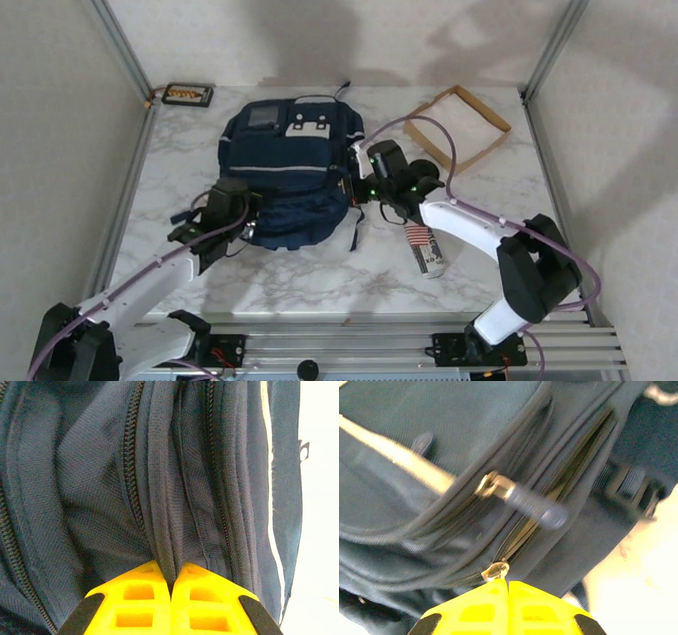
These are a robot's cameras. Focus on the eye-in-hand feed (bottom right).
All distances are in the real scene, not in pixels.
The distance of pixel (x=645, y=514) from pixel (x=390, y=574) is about 19.7 centimeters.
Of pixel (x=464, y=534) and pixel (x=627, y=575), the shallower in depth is pixel (x=464, y=534).
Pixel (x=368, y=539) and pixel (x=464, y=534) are 5.4 centimeters apart.
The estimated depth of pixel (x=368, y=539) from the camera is 11.7 centimeters.
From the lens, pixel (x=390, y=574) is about 12.1 centimeters away.
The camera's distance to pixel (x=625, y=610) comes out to 18.3 centimeters.
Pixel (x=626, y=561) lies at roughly 19.7 centimeters from the camera.
